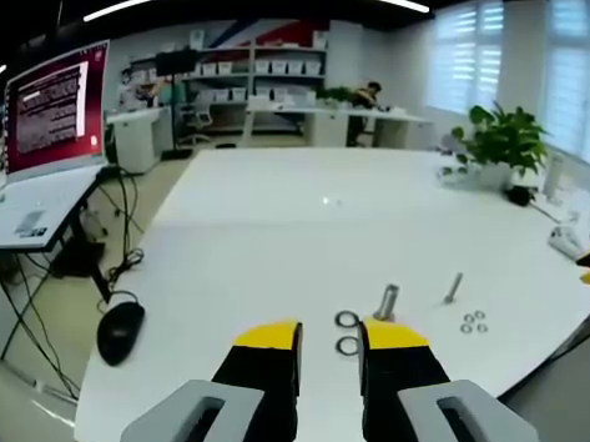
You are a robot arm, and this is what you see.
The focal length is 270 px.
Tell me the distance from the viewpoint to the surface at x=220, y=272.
452mm
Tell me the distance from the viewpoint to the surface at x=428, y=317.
352mm
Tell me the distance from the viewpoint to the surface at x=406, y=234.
570mm
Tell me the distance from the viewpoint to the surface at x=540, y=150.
653mm
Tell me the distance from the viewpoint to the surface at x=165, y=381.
260mm
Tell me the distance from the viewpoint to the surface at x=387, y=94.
4949mm
